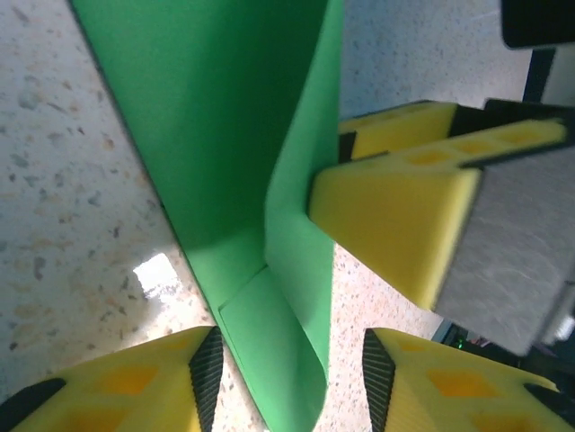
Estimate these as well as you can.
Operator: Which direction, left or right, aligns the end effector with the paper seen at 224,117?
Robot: Left.
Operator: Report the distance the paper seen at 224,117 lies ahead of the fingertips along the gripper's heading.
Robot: 34 millimeters.
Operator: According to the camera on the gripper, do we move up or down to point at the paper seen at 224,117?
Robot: Up.
